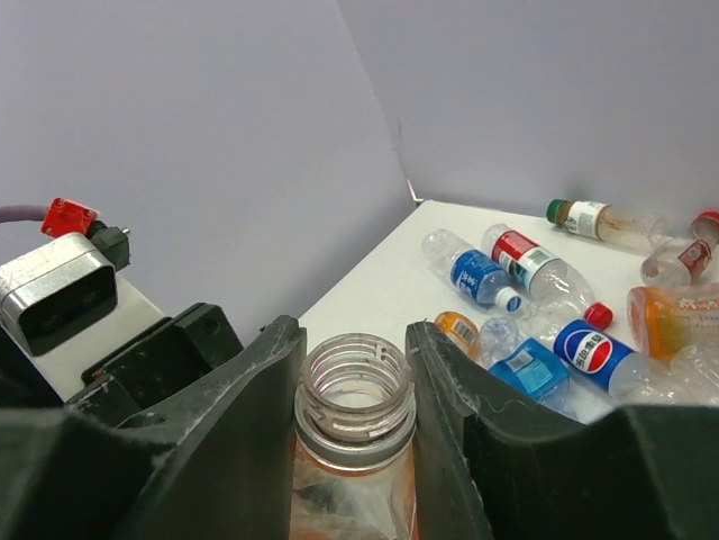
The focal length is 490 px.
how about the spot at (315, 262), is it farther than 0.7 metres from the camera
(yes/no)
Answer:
Yes
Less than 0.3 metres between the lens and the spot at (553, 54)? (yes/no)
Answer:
No
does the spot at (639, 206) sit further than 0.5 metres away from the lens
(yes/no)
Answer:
Yes
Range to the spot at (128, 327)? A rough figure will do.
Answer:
0.23 metres
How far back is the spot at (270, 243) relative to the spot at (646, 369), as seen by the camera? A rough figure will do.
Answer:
0.36 metres
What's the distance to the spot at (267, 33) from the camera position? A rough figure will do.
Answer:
0.77 metres
